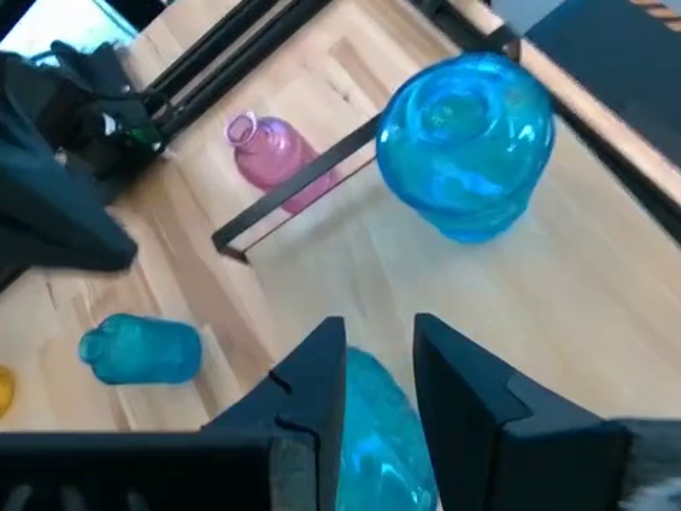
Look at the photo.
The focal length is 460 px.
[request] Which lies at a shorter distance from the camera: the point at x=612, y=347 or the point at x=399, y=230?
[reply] the point at x=612, y=347
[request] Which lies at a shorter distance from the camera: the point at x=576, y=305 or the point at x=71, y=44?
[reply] the point at x=576, y=305
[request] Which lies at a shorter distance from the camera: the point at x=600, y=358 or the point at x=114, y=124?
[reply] the point at x=600, y=358
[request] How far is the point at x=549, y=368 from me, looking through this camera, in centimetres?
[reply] 22.1 centimetres
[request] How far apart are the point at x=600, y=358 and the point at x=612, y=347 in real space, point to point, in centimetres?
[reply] 0.7 centimetres
